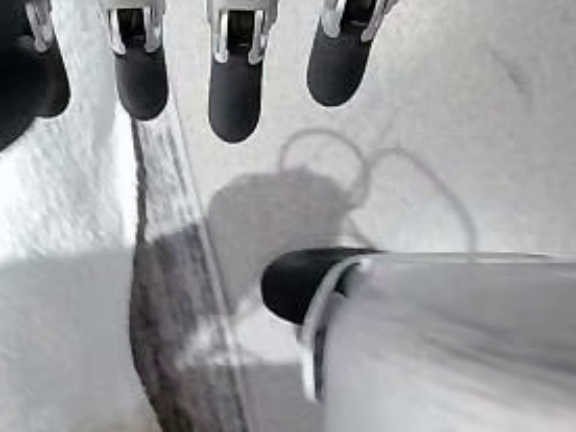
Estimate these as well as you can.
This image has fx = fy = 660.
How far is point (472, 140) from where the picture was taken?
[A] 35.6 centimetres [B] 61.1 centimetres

[B]

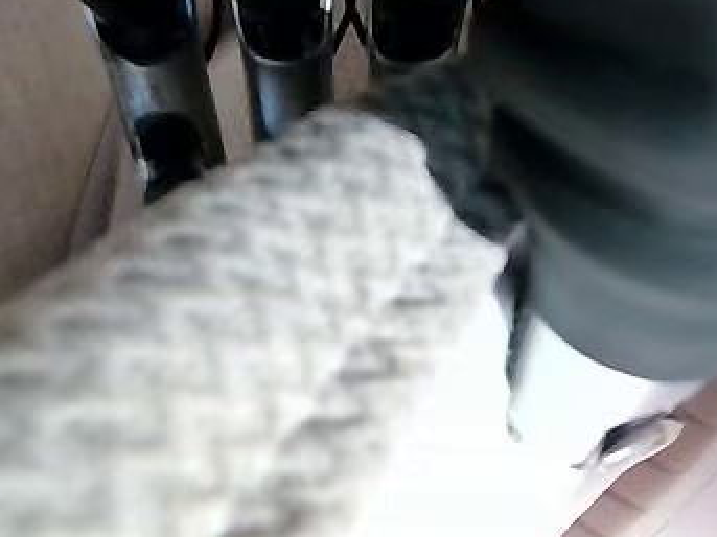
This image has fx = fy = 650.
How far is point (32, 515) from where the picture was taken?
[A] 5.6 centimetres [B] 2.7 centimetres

[A]

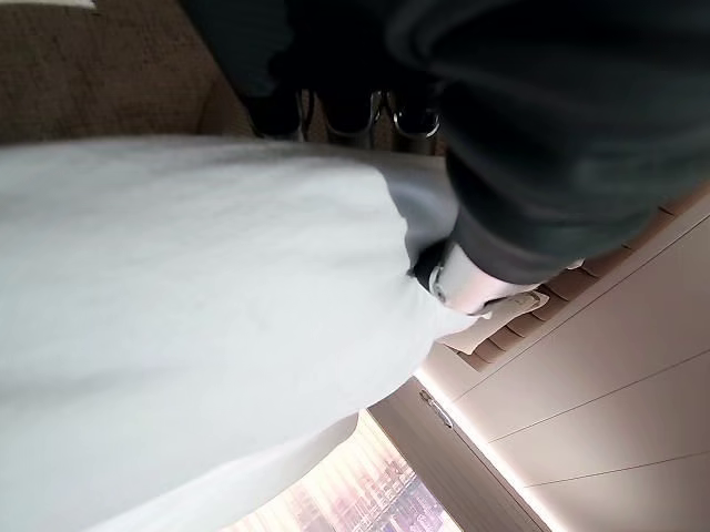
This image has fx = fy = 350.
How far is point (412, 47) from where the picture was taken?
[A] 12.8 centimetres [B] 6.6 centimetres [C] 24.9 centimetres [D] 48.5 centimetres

[B]

